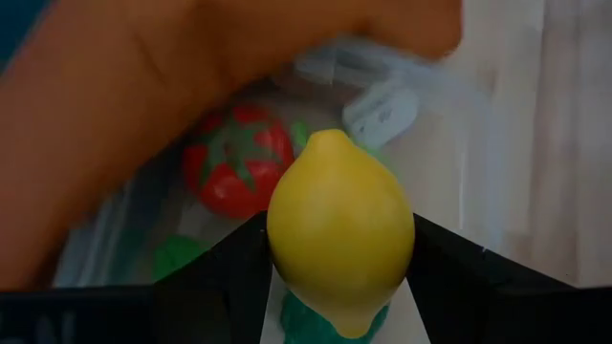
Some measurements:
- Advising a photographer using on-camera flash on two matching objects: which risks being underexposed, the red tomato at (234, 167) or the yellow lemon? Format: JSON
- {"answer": "the red tomato"}
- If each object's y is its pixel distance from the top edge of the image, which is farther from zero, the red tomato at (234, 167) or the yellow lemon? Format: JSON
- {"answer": "the yellow lemon"}
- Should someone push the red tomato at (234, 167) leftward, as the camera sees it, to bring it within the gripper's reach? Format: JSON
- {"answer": "no"}
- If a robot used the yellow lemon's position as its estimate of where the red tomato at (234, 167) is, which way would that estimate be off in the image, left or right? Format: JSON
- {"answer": "right"}
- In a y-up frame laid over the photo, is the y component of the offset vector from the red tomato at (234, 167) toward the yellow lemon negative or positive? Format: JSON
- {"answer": "negative"}
